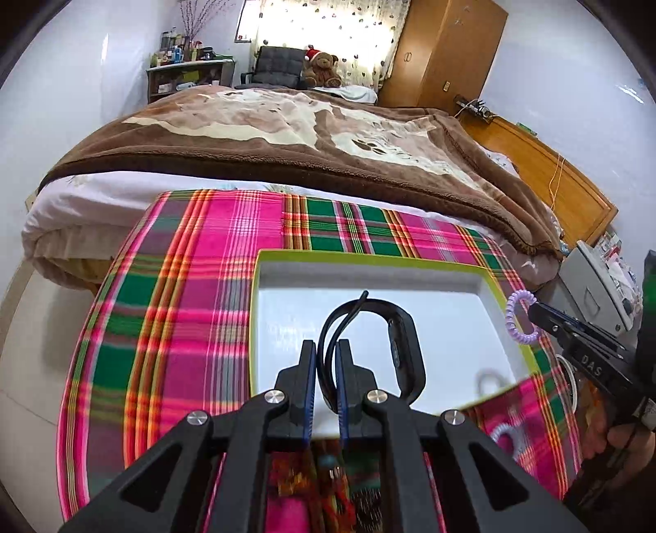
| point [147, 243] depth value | 224 mm. |
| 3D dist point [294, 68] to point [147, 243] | 2317 mm. |
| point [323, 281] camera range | 243 mm. |
